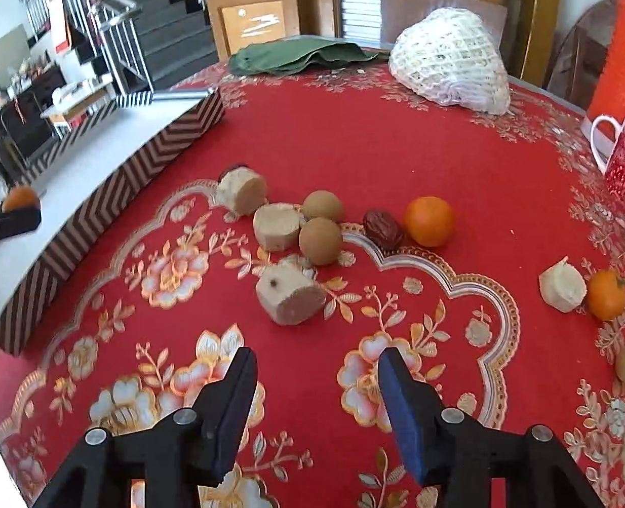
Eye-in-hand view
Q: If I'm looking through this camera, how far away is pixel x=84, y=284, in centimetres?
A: The camera is 19.5 centimetres from pixel x=84, y=284.
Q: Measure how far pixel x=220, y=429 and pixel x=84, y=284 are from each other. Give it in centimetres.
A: Around 19.9 centimetres, point to point.
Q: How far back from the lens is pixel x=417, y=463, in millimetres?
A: 63 millimetres or so.
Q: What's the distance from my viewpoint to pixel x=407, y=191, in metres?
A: Looks like 0.227 metres.
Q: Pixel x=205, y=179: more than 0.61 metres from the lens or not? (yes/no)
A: no
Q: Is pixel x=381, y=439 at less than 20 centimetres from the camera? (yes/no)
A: yes
